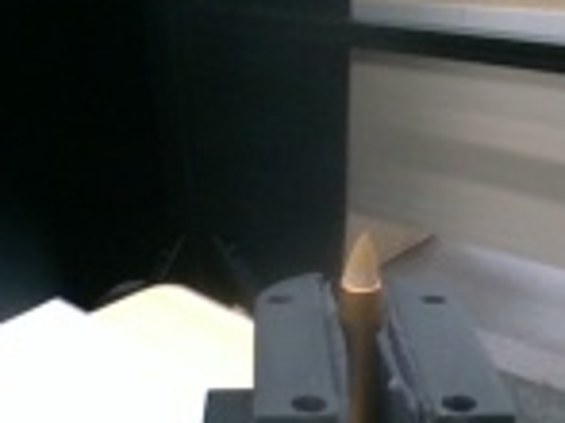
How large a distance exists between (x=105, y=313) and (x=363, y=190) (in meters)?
1.250

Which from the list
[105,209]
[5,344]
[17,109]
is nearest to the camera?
[5,344]

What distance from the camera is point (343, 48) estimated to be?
4.247 feet

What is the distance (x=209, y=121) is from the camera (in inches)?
61.99

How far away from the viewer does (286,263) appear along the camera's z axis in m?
1.552

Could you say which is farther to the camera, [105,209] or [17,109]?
[105,209]

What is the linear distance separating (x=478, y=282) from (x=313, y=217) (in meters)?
0.756

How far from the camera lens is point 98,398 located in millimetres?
512

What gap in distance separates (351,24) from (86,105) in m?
0.586

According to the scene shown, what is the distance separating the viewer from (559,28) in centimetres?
113.7

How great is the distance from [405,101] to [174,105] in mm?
461

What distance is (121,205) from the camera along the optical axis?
1.698m

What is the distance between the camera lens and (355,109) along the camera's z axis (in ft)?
5.926

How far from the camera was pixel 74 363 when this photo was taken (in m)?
0.553

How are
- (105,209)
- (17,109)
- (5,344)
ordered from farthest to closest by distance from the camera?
(105,209) > (17,109) > (5,344)

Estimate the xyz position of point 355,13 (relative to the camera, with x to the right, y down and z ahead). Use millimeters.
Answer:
(114, -307, 1345)

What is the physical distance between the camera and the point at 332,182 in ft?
4.607

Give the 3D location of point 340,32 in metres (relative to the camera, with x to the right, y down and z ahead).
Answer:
(0.086, -0.265, 1.283)

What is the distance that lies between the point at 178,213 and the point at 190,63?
0.320m

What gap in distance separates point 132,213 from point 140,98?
0.232m

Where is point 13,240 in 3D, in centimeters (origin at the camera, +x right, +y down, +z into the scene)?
(-49.2, 5.4, 152.7)
